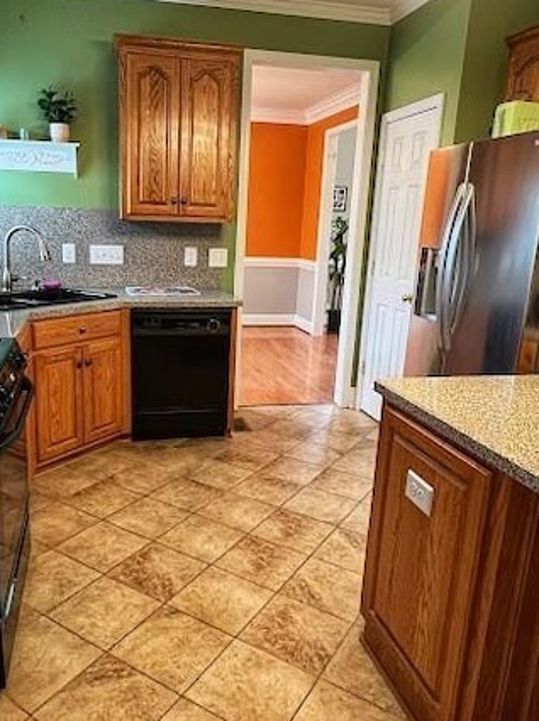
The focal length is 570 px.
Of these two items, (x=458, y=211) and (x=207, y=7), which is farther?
(x=207, y=7)

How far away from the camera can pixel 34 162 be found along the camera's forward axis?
10.9ft

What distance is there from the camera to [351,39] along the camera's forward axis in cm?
389

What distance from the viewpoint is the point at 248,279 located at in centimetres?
739

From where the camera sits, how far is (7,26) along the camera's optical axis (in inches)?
127

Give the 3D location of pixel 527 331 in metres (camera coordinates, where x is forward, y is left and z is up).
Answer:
(2.66, -1.11, 0.13)

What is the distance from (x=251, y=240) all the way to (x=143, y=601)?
18.9ft

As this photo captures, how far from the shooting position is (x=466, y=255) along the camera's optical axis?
2952 millimetres

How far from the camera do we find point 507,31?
331 cm

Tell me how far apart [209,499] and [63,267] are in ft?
5.90

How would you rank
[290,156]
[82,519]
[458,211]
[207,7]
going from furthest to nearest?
[290,156] → [207,7] → [458,211] → [82,519]

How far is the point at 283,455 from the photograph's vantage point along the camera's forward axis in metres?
3.41

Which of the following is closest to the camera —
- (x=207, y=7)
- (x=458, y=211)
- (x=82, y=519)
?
(x=82, y=519)

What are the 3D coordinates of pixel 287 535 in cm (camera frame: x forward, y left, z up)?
(253, -6, -77)

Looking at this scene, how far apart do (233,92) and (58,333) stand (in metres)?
1.81

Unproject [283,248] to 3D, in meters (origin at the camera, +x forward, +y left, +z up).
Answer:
(7.46, -0.13, 1.44)

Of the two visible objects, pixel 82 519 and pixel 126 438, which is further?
pixel 126 438

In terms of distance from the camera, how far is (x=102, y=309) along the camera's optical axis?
302 cm

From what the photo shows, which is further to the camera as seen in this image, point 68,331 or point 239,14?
point 239,14

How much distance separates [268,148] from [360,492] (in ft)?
17.6

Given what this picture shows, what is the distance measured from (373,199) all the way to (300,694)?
3341 millimetres

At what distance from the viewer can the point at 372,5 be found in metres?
3.79

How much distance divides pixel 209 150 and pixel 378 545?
2.57 meters
